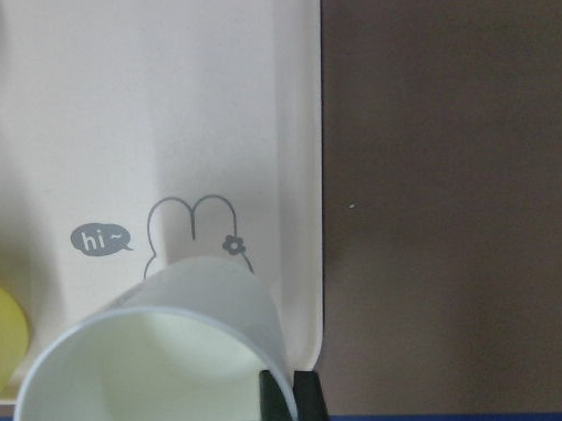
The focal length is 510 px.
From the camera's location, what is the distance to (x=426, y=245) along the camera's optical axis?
270 millimetres

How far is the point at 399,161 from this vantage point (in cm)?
26.0

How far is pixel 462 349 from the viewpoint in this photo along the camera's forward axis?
28.3 cm

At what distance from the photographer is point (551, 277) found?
274 millimetres

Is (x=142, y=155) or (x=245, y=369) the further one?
(x=142, y=155)

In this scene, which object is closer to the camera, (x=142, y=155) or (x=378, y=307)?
(x=142, y=155)

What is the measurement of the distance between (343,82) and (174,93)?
0.082 m

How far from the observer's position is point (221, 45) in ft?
0.794

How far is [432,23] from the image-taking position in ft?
0.806

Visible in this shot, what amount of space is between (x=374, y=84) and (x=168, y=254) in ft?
0.439

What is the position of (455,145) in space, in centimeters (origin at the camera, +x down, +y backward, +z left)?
(-3.2, -25.8, -8.6)

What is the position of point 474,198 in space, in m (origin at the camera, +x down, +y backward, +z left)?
(-0.006, -0.264, -0.097)

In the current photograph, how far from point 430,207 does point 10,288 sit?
0.225 meters

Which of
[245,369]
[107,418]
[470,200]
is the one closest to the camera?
[107,418]

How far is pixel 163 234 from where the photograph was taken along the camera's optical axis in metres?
0.261

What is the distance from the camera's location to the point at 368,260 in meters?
0.271

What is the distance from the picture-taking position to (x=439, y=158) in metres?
0.260

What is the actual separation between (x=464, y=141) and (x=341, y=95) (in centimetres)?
6.5

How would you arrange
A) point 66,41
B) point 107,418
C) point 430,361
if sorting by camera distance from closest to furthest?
point 107,418, point 66,41, point 430,361

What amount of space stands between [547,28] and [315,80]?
0.360 feet

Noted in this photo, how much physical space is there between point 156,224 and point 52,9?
0.113 meters

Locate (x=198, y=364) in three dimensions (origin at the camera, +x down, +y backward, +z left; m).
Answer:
(0.065, -0.216, 0.035)
